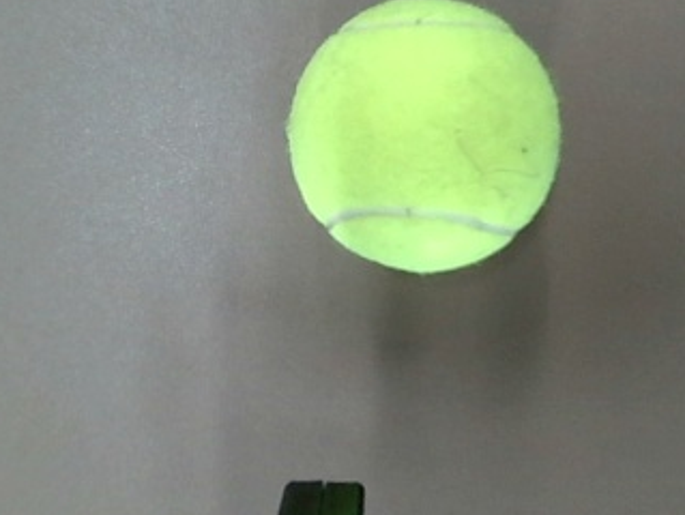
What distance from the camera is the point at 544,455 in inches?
9.71

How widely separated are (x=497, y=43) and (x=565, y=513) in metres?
0.143

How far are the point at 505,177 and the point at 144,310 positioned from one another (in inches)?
4.39

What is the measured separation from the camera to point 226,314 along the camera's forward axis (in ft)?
0.786

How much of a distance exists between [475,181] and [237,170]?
0.076 metres

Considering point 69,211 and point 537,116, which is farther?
point 69,211

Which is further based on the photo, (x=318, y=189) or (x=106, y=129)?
(x=106, y=129)

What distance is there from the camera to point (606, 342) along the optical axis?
0.242m

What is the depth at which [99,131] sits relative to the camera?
0.761 ft

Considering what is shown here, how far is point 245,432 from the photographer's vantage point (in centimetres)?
24.5

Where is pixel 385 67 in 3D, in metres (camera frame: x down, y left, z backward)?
(-0.043, -0.010, -0.185)

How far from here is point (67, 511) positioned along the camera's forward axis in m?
0.248

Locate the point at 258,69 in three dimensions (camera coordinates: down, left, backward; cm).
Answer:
(-5.2, 2.3, -23.0)

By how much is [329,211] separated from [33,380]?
0.348 feet

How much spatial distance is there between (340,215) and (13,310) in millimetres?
104

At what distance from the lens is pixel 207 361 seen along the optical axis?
24.2 centimetres

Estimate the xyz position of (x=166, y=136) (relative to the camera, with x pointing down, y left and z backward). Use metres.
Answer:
(-0.034, 0.049, -0.232)

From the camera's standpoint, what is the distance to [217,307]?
0.239 meters

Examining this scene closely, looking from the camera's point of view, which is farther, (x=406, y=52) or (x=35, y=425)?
(x=35, y=425)

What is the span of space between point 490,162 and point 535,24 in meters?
0.065

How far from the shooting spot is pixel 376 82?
18.5 cm
